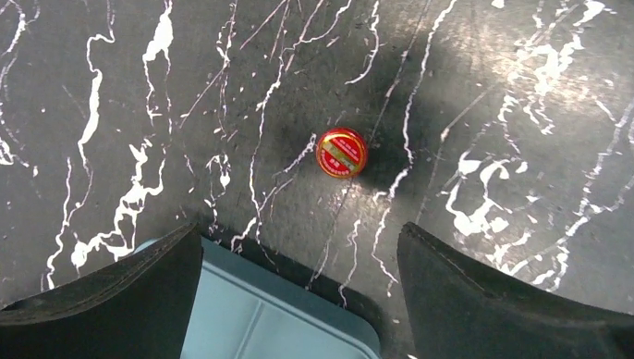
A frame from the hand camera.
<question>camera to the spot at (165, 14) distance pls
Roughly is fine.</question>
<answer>8 inches</answer>
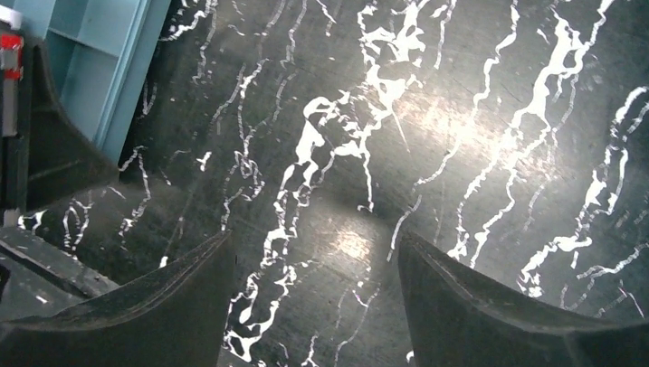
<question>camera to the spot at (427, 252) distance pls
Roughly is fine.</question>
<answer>5 inches</answer>
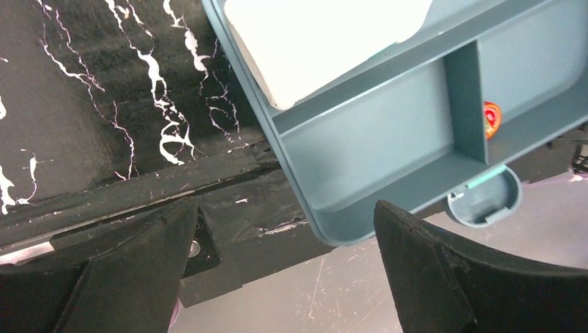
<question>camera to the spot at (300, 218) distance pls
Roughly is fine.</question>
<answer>12 inches</answer>
